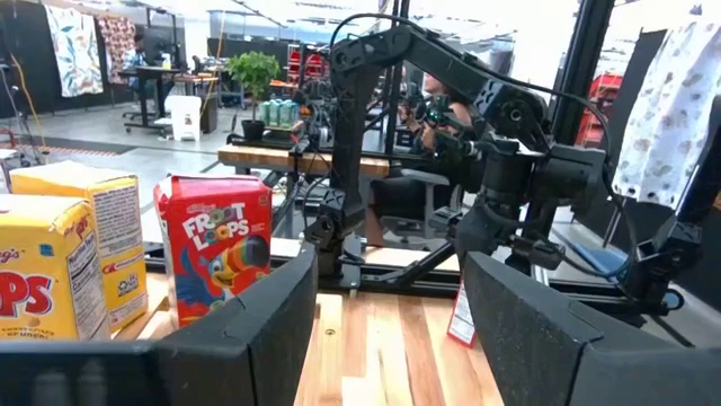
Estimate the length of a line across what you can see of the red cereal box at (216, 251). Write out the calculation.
Real span ~ 7.6 cm
Endpoints: (165, 251), (269, 251)
Apparent span = 269 - 165 = 104 px
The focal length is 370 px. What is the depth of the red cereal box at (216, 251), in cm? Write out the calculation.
Distance from the camera = focal length * real span / apparent span = 370 * 7.6 / 104 = 27.0 cm
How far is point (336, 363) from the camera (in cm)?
28.0
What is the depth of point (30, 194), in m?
0.250
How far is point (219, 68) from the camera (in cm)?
518.5
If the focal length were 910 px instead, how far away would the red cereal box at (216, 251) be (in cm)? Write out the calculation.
Distance from the camera = focal length * real span / apparent span = 910 * 7.6 / 104 = 66.5 cm
